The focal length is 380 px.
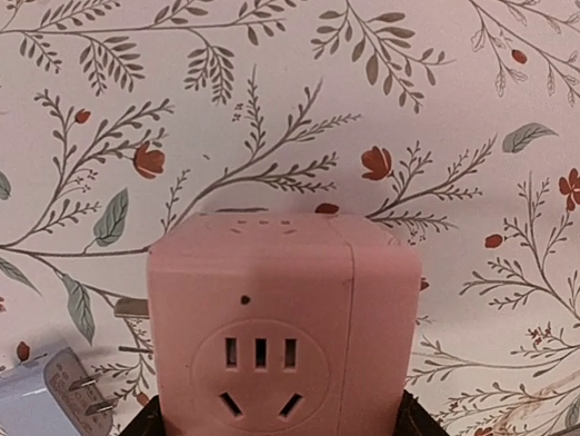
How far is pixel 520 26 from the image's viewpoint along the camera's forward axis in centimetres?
12.7

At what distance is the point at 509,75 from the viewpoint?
0.425ft

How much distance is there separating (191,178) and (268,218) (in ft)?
0.109

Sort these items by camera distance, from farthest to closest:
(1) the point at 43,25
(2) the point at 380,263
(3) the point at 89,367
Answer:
(3) the point at 89,367
(1) the point at 43,25
(2) the point at 380,263

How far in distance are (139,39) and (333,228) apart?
3.80 inches

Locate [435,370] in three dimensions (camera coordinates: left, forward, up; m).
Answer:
(-0.063, 0.147, -0.066)

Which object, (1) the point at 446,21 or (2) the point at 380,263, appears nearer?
(2) the point at 380,263

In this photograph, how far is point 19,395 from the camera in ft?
0.364

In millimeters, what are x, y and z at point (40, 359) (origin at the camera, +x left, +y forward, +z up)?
(104, 128, -60)

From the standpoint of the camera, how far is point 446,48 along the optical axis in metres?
0.127

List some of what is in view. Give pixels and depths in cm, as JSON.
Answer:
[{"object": "pink cube adapter", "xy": [285, 337], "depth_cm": 7.6}, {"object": "small blue charger", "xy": [45, 404], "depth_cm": 11.2}]

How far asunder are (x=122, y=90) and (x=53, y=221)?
58mm

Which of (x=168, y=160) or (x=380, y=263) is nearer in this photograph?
(x=380, y=263)

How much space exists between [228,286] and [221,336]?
1.1 cm

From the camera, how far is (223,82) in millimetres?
125

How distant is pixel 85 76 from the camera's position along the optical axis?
121 mm

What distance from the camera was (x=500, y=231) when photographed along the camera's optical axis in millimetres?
139

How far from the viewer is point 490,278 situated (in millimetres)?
142
